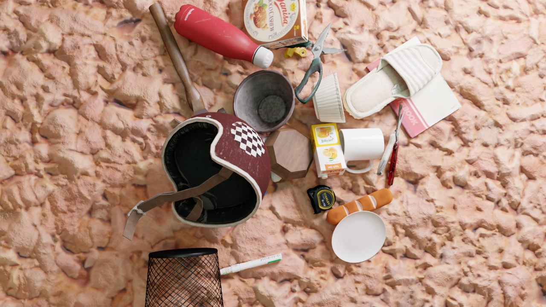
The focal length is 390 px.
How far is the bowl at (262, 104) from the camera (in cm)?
89.4
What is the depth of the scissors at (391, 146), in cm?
90.6
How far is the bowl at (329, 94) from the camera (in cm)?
90.0
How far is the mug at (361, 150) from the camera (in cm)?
91.9
